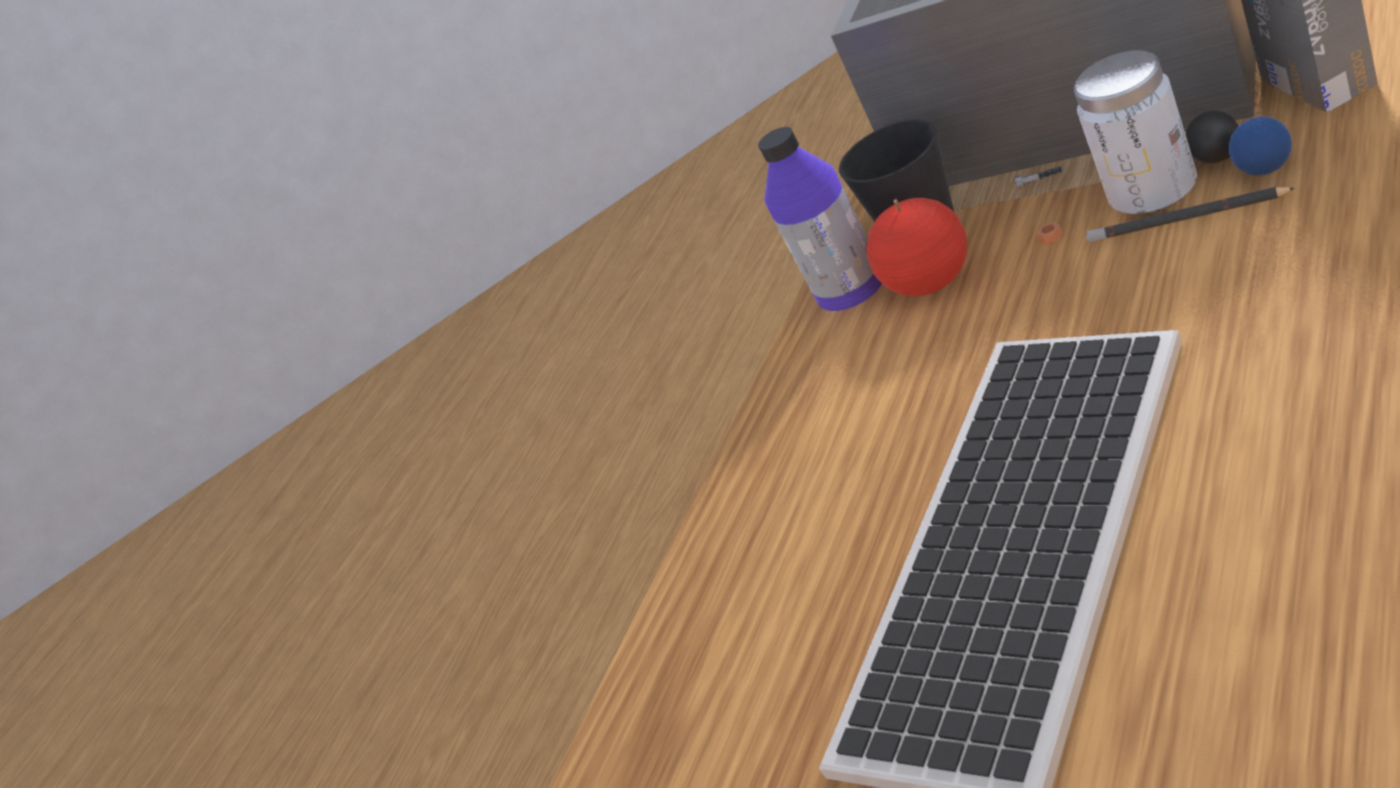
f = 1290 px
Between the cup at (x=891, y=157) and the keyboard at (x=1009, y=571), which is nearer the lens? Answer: the keyboard
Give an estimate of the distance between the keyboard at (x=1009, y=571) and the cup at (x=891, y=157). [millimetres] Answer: 476 mm
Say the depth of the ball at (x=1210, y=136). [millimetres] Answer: 972 mm
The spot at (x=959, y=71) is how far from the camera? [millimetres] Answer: 1072 mm
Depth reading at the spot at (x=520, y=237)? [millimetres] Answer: 3556 mm
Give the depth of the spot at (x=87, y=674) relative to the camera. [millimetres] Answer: 3015 mm
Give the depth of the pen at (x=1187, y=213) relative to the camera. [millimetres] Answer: 957 mm
